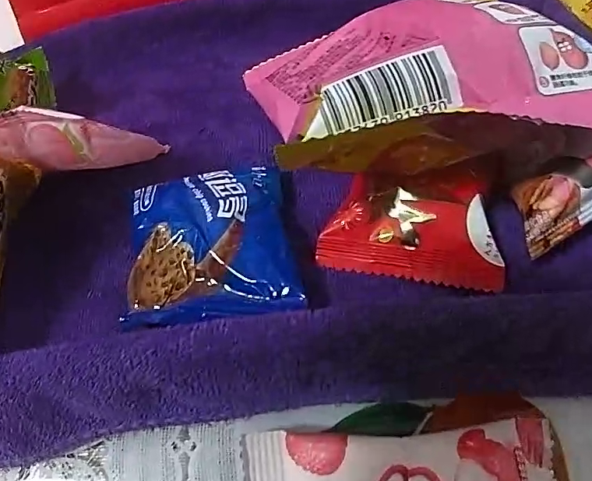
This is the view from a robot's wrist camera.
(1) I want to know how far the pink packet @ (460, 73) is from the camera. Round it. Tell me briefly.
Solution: From the viewpoint of this photo, the pink packet @ (460, 73) is 11cm away.
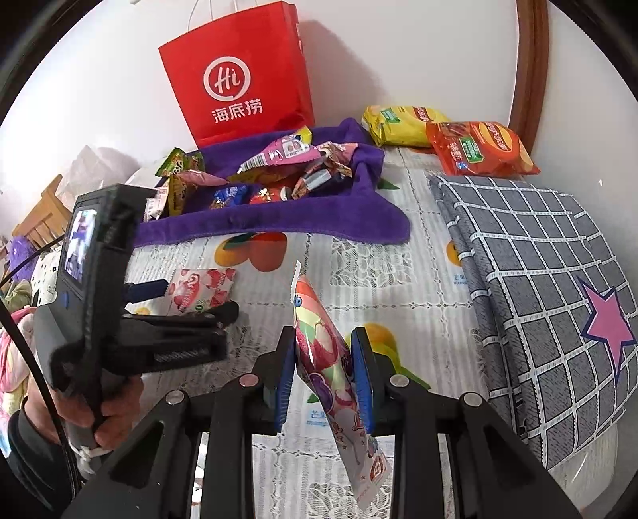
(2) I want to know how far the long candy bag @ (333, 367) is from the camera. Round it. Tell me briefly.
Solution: From the viewpoint of this photo, the long candy bag @ (333, 367) is 10cm away.
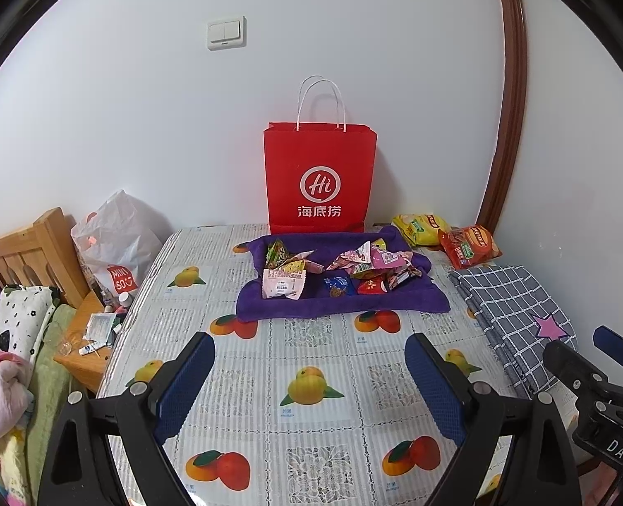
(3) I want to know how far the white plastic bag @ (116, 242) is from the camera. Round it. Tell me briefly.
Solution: From the viewpoint of this photo, the white plastic bag @ (116, 242) is 51cm away.
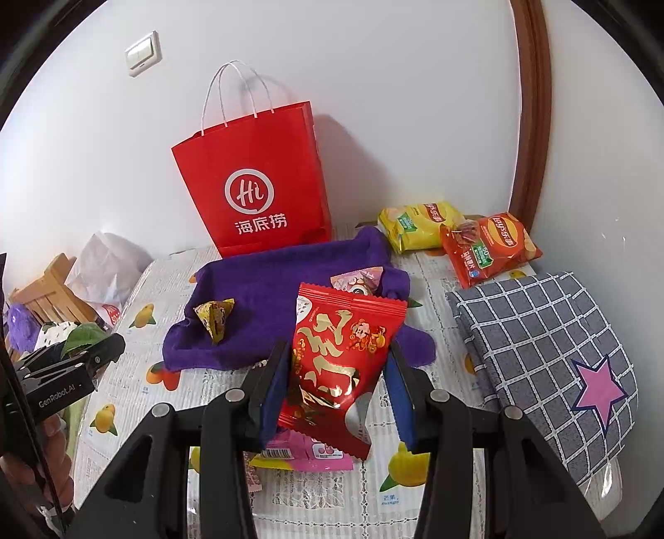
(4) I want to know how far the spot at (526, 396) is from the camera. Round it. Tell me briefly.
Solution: From the viewpoint of this photo, the spot at (526, 396) is 21cm away.
